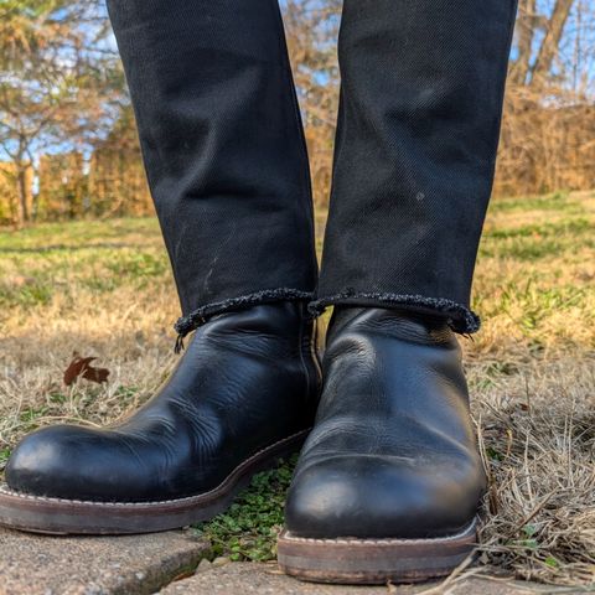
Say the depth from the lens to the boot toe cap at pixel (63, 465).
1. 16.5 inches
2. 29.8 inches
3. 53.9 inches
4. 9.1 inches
2
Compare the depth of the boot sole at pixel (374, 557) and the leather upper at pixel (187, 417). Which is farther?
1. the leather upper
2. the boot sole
1
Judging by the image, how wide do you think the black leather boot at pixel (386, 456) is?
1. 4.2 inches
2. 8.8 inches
1
